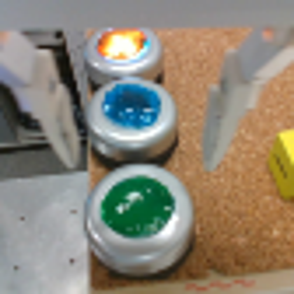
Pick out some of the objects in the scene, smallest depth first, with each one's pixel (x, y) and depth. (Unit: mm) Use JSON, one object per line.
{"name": "silver tin with green top", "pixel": [138, 222], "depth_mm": 211}
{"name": "silver tin with blue top", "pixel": [127, 120], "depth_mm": 258}
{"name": "silver tin with blue top", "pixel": [148, 61], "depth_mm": 304}
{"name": "silver tin with orange top", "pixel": [113, 54], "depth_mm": 306}

